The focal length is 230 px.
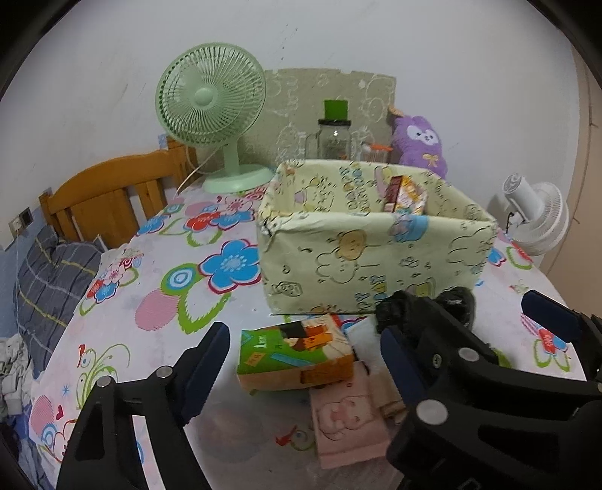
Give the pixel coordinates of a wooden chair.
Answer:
[105, 196]

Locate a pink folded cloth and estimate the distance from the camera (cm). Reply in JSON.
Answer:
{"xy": [350, 415], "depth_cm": 11.1}

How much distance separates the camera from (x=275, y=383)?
4.95 inches

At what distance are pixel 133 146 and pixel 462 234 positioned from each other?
0.821 metres

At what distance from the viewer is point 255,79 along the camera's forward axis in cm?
30.3

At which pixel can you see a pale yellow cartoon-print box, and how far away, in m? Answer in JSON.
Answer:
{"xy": [376, 256], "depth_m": 0.156}

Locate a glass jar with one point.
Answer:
[335, 140]

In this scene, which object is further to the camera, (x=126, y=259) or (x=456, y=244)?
(x=126, y=259)

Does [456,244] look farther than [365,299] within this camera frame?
No

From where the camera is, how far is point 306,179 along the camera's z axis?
0.872 ft

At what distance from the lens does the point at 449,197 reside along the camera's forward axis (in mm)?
206

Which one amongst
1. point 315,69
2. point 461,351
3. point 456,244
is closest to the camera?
point 461,351

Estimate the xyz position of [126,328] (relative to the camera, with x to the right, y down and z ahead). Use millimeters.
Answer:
(-183, 67, 181)

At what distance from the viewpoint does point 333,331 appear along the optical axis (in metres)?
0.152

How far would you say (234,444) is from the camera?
0.369 ft

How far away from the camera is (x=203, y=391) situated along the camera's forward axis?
7.4cm

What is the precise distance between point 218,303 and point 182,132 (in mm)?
343

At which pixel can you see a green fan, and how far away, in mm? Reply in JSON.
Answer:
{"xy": [211, 102], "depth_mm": 301}

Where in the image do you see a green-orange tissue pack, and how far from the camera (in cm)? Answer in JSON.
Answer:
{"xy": [297, 354], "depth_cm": 13.3}

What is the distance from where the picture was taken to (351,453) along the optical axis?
0.091 metres

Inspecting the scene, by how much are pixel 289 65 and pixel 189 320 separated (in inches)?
23.67

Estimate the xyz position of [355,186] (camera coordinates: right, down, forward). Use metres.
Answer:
(0.064, -0.094, 0.268)

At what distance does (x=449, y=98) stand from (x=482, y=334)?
66.3 centimetres
